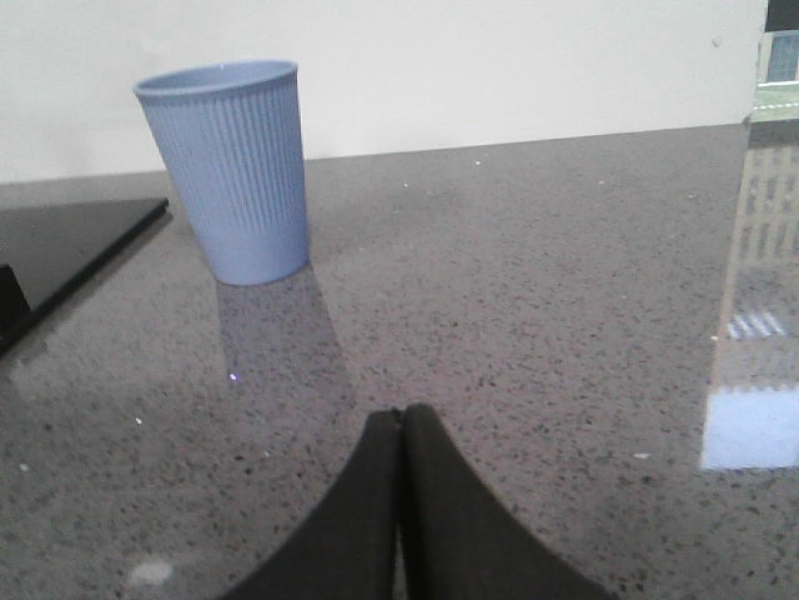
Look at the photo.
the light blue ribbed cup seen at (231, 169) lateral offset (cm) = 8.1 left
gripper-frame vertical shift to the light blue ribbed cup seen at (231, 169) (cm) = 2.0 up
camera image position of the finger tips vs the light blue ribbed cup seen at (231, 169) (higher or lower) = lower
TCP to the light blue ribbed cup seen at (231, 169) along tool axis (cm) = 20.1
